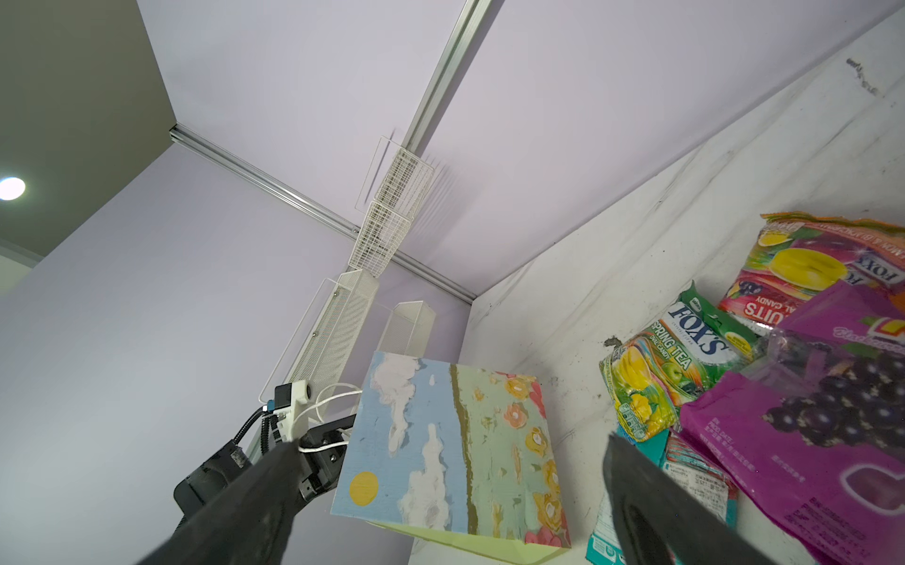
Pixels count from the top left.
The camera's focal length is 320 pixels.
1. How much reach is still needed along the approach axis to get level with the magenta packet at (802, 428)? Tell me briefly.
Close to 3.1 inches.
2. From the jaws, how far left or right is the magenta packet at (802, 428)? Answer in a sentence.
It comes to 8.8 inches to the right.
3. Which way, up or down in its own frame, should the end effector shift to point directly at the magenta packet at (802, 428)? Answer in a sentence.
Go down.
